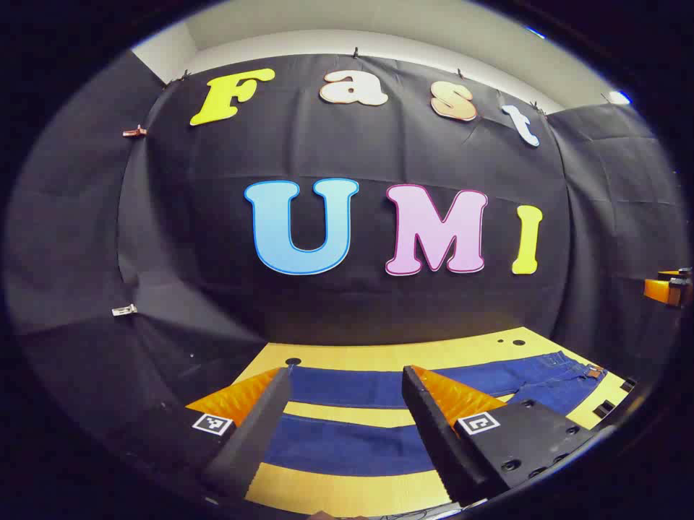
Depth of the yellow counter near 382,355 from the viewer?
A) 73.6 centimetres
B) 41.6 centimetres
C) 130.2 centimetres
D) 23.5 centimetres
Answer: A) 73.6 centimetres
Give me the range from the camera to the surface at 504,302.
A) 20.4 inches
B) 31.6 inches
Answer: B) 31.6 inches
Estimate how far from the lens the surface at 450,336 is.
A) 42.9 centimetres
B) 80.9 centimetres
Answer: B) 80.9 centimetres
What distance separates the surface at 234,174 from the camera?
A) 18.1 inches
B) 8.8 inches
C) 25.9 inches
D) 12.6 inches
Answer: C) 25.9 inches
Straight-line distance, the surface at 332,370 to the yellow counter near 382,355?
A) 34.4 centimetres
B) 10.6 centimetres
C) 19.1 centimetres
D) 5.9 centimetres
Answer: C) 19.1 centimetres
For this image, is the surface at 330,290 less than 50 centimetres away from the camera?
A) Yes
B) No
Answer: B) No
